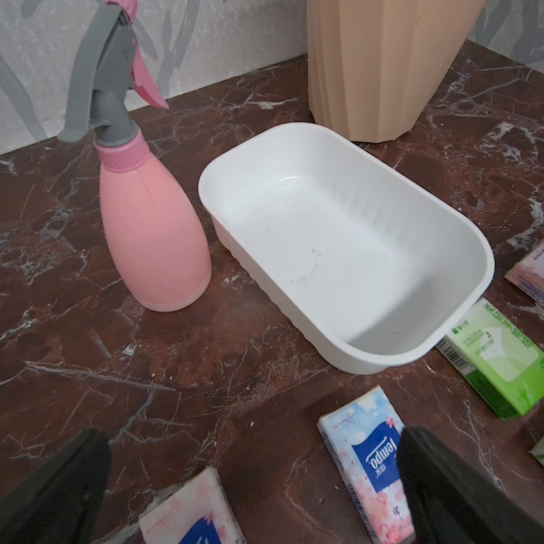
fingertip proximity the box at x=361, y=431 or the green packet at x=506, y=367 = The box.
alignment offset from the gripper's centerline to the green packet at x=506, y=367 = Right: 190 mm / down: 76 mm.
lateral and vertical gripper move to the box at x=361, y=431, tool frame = Right: 74 mm / down: 98 mm.
